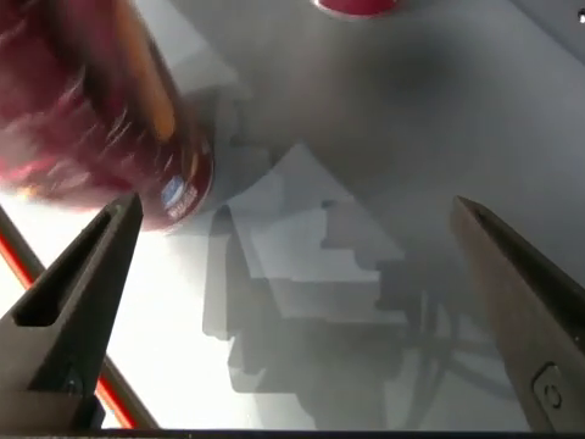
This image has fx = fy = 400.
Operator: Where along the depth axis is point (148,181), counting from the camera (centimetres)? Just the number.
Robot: 14.3
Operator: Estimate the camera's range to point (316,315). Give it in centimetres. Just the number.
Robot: 20.7
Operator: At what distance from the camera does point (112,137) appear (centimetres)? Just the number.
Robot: 11.3
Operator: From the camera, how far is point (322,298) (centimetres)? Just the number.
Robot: 20.9
